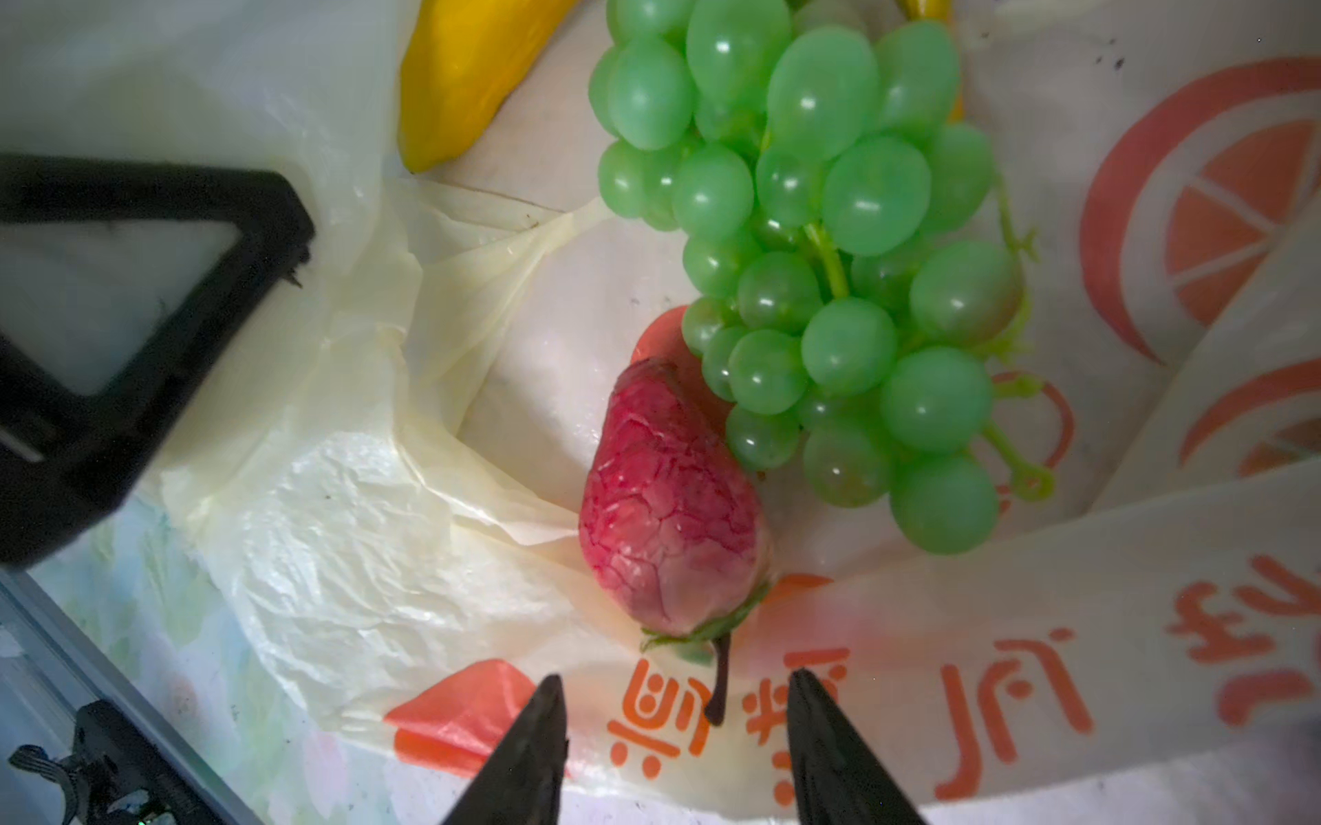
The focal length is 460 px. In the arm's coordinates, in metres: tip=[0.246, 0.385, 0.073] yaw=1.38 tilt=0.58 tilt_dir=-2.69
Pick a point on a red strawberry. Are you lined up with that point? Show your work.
Red strawberry: pixel (668, 500)
Spot straight below the gripper: (699, 645)
Gap right in the picture: about -0.005 m
Gap up in the picture: about 0.034 m
Picture right, in the arm's axes = (cos(yaw), sin(yaw)) = (cos(1.38), sin(1.38)) = (0.190, 0.982)
Picture up, in the arm's axes = (-sin(yaw), cos(yaw)) = (-0.982, 0.190)
Move = gap right * picture right + gap up * picture up = -0.005 * (0.190, 0.982) + 0.034 * (-0.982, 0.190) = (-0.034, 0.002) m
Goal = tip + move = (0.246, 0.385) + (-0.034, 0.002) = (0.212, 0.387) m
Length of the move = sqrt((-0.034)^2 + 0.002^2) = 0.034 m
Lined up (within 0.02 m)? 0.034 >= 0.02, so no
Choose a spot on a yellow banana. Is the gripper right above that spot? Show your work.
Yellow banana: pixel (458, 78)
Spot straight below the gripper: (699, 645)
Gap right in the picture: about -0.086 m
Gap up in the picture: about 0.155 m
Picture right, in the arm's axes = (cos(yaw), sin(yaw)) = (cos(1.38), sin(1.38)) = (0.190, 0.982)
Picture up, in the arm's axes = (-sin(yaw), cos(yaw)) = (-0.982, 0.190)
Move = gap right * picture right + gap up * picture up = -0.086 * (0.190, 0.982) + 0.155 * (-0.982, 0.190) = (-0.169, -0.055) m
Goal = tip + move = (0.246, 0.385) + (-0.169, -0.055) = (0.077, 0.330) m
Length of the move = sqrt((-0.169)^2 + (-0.055)^2) = 0.178 m
Lined up (within 0.02 m)? 0.178 >= 0.02, so no
